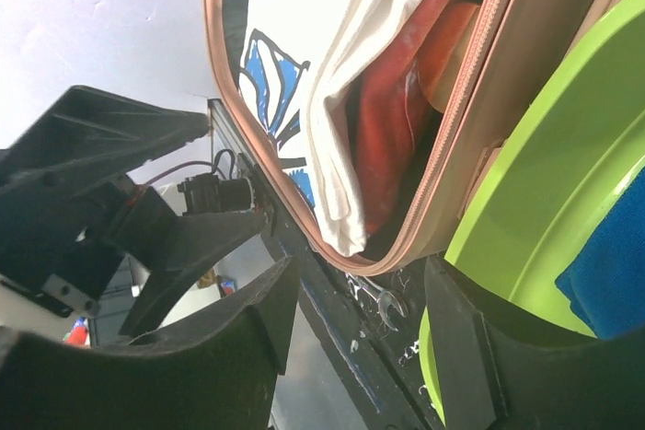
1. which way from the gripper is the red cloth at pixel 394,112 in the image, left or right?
right
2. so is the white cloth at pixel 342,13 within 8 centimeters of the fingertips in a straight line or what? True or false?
false
